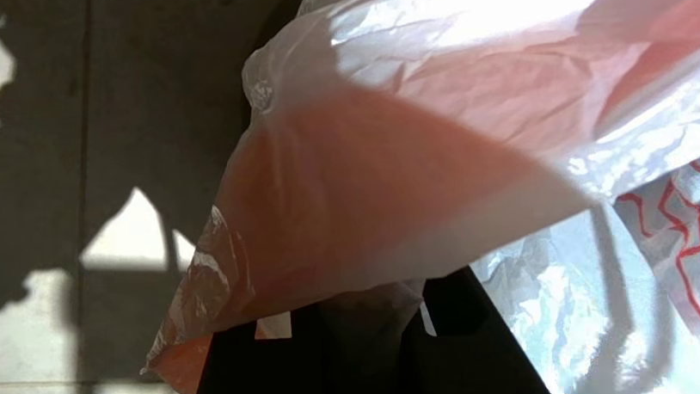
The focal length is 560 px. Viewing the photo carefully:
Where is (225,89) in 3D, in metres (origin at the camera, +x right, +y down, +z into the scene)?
(-0.078, -0.067, 0.342)

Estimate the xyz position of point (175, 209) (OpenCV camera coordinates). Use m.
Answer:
(-0.111, 0.008, 0.348)

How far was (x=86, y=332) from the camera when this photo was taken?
0.35 metres

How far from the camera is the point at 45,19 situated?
0.30 m

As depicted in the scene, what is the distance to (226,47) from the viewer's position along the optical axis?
33.7cm

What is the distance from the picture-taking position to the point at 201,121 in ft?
1.12

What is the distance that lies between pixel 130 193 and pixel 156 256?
4.5 cm

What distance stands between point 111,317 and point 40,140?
0.397 ft

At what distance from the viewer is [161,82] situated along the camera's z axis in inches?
12.91

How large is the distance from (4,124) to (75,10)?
0.08 metres

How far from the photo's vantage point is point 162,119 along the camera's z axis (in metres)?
0.33

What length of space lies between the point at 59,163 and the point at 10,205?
1.51 inches

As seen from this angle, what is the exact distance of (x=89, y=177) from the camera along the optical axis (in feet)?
1.07

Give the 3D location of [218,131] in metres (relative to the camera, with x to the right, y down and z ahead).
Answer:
(-0.083, -0.042, 0.346)

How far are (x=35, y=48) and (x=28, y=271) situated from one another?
13.5cm

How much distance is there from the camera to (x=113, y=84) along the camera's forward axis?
1.048ft

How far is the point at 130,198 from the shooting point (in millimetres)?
337
